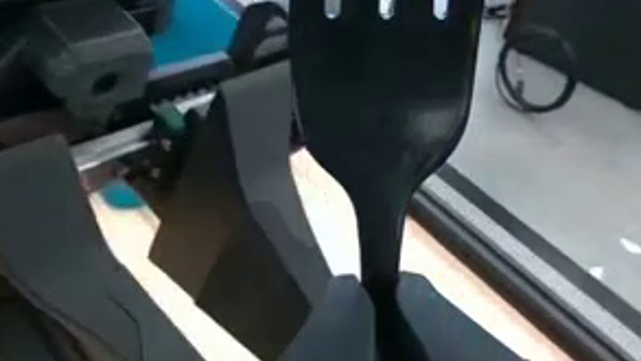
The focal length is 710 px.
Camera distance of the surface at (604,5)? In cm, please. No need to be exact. Estimated at 237 cm.
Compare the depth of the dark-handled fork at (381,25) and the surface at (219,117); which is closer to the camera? The dark-handled fork at (381,25).
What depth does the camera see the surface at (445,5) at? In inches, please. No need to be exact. About 4 in from the camera.
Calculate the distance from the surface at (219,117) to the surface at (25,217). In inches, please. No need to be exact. About 2 in apart.
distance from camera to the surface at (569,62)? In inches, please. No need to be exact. I'd say 94 in.
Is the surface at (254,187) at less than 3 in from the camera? no
